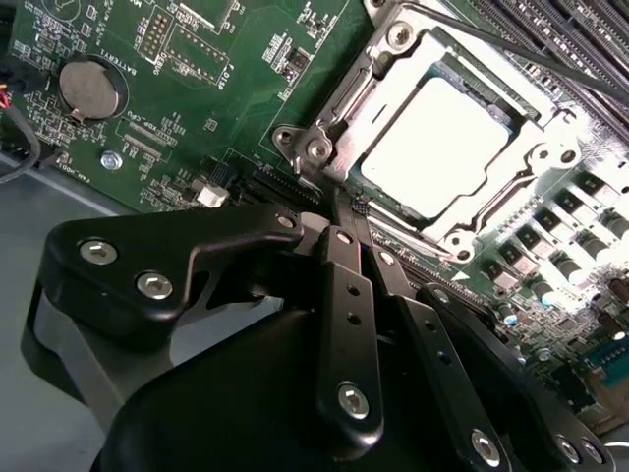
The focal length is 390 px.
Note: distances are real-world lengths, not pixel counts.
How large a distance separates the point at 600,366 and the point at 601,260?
78 mm

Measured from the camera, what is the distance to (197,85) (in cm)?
13.8

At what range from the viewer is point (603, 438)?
0.193m

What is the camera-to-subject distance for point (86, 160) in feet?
0.506

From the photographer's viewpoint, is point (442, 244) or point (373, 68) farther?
point (442, 244)

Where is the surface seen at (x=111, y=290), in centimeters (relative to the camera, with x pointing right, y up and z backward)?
(-3.4, -1.0, -6.6)

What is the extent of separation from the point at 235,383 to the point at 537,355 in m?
0.199

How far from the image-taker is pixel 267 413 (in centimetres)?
6.3

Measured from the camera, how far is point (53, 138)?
0.149 meters

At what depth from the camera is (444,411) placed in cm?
6.8

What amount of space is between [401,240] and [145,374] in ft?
0.409

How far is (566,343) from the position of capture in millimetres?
203

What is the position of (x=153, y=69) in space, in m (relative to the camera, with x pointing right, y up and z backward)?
(-0.056, 0.058, -0.136)

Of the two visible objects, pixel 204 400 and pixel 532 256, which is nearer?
pixel 204 400

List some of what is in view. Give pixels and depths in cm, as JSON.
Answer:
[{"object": "cpu cover", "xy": [366, 98], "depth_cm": 13.3}, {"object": "thin dark lever rod", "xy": [511, 48], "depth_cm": 12.8}]

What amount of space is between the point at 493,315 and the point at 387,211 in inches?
3.12

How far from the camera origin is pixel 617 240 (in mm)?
168

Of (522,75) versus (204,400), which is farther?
(522,75)
